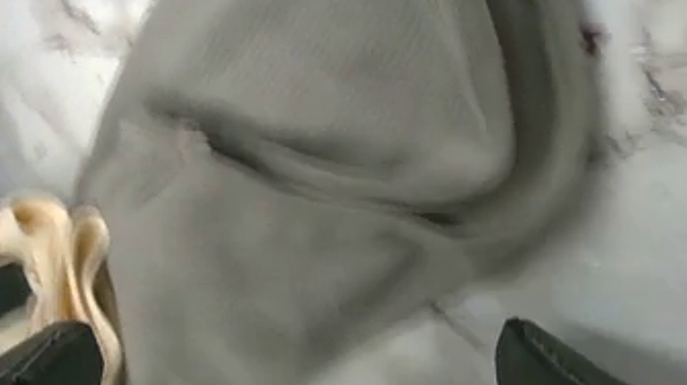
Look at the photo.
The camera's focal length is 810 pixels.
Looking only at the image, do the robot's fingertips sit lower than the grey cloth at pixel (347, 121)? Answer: Yes.
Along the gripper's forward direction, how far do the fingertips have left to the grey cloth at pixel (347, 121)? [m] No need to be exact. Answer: The grey cloth: 0.04 m.
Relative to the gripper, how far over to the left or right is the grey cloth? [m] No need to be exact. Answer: I'd say 0.01 m right.
